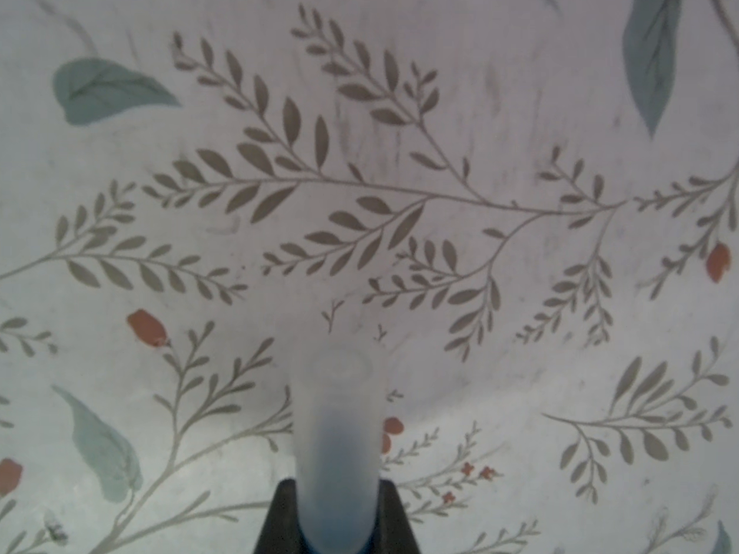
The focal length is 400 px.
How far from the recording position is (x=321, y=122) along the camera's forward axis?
8.9cm

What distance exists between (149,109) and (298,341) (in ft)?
0.195

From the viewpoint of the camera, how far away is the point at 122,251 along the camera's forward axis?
85 mm

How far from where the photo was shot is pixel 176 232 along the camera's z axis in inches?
3.42

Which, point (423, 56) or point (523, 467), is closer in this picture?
point (423, 56)

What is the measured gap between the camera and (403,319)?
0.105 m

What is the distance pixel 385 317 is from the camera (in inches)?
4.07

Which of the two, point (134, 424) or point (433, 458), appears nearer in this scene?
point (134, 424)

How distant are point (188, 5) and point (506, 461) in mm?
138

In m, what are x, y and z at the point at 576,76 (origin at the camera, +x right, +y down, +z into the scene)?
(0.049, -0.045, 0.100)

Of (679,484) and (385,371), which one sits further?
(679,484)

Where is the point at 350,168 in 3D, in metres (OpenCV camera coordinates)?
(-0.005, -0.024, 0.093)

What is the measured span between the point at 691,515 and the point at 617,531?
2.8 cm

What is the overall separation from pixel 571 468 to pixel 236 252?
0.120m

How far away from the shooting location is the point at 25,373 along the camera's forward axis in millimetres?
86

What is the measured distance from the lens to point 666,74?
105 mm

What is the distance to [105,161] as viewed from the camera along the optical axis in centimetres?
8.0

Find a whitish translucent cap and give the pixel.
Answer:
(335, 444)
